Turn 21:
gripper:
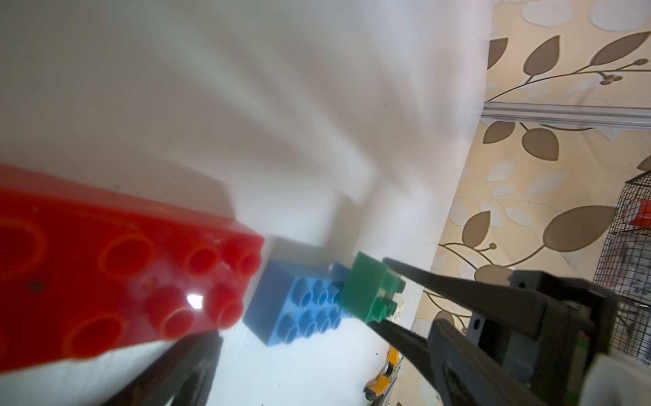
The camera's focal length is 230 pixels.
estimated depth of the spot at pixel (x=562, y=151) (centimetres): 57.6
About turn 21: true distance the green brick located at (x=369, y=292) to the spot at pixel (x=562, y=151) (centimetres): 75.0
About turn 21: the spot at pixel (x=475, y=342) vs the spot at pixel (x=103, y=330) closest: spot at pixel (x=103, y=330)
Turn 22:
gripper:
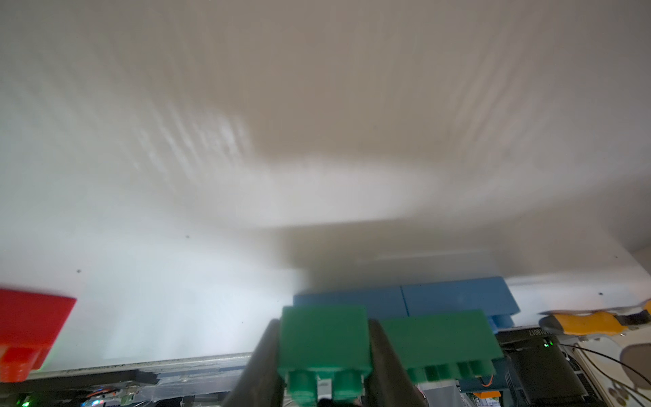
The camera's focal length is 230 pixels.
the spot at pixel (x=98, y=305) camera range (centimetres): 11.2
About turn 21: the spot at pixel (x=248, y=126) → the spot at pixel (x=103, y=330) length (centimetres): 6.7
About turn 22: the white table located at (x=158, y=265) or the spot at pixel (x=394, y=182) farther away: white table located at (x=158, y=265)
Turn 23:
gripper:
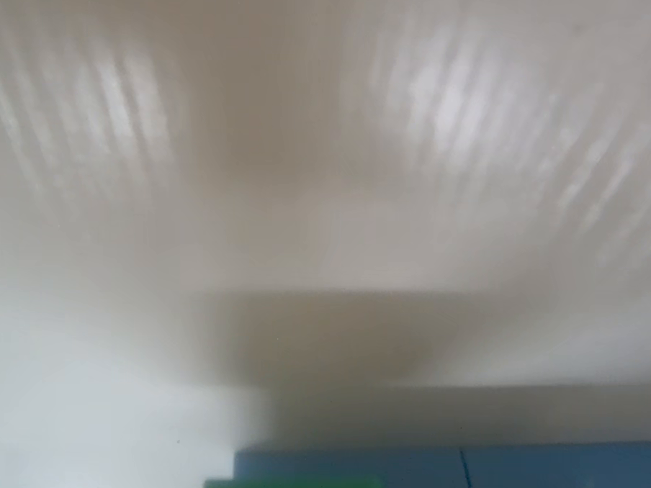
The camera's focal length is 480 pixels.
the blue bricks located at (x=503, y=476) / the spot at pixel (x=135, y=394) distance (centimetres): 9.3
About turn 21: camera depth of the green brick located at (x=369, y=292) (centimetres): 13.3
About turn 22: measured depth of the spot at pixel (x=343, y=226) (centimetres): 7.9
